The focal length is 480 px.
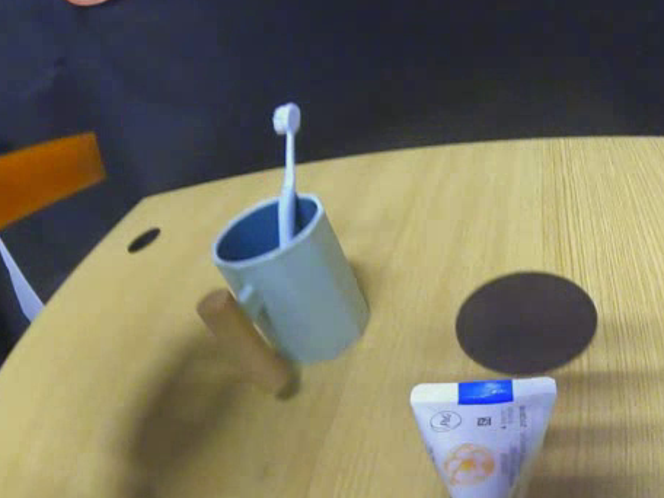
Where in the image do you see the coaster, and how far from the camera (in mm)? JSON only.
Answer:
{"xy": [524, 323], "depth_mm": 292}

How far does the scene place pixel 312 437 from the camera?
280mm

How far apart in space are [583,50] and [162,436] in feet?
1.811

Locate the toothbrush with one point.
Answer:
(287, 168)

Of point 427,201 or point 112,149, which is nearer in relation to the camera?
point 427,201

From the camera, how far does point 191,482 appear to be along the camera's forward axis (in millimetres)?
286

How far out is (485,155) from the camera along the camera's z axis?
0.514 metres

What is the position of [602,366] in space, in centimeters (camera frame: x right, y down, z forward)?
(16.1, 7.9, 24.0)

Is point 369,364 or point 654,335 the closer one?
point 654,335

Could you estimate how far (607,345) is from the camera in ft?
0.820

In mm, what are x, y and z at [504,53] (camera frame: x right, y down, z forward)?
(161, -239, 430)

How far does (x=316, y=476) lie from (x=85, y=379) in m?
0.322

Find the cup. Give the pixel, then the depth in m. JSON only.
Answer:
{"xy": [291, 284], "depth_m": 0.299}

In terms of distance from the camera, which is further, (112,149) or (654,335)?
(112,149)

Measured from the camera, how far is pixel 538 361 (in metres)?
0.262

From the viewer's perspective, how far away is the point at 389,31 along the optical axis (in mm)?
458

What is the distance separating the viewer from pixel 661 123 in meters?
0.409

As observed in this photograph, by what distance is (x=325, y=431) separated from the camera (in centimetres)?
28.1

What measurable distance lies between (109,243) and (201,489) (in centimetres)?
55.2

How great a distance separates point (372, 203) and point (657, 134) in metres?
0.335
